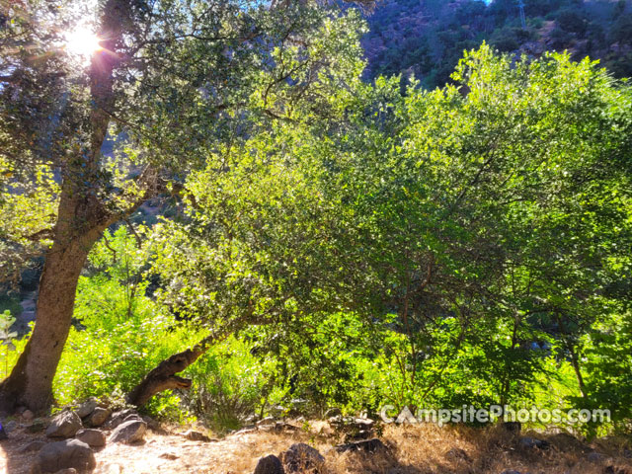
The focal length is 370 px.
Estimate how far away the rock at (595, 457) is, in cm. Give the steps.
Endpoints: (587, 455), (604, 459)
Physical size: about 30.0 cm
Apparent size = sqrt((604 - 587)^2 + (459 - 455)^2) = 17 px
Depth = focal length * physical size / apparent size = 370 * 30.0 / 17 = 652.9 cm
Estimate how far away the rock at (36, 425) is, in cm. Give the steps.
Endpoints: (28, 430), (46, 420)
Physical size: about 42.1 cm
Apparent size = sqrt((46 - 28)^2 + (430 - 420)^2) = 21 px
Depth = focal length * physical size / apparent size = 370 * 42.1 / 21 = 741.8 cm
